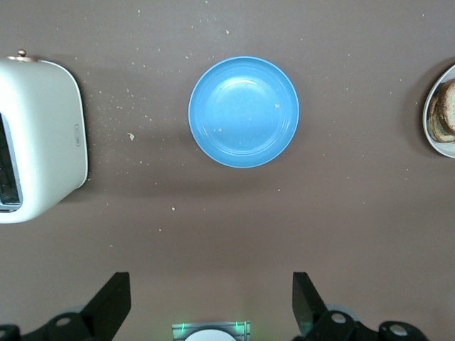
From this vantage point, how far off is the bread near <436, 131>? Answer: around 52.9 centimeters
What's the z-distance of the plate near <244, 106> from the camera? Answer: around 50.5 centimeters
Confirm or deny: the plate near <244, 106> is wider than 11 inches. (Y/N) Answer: N
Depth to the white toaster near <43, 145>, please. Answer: around 37.8 centimeters
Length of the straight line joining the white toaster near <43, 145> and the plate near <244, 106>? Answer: around 32.3 centimeters
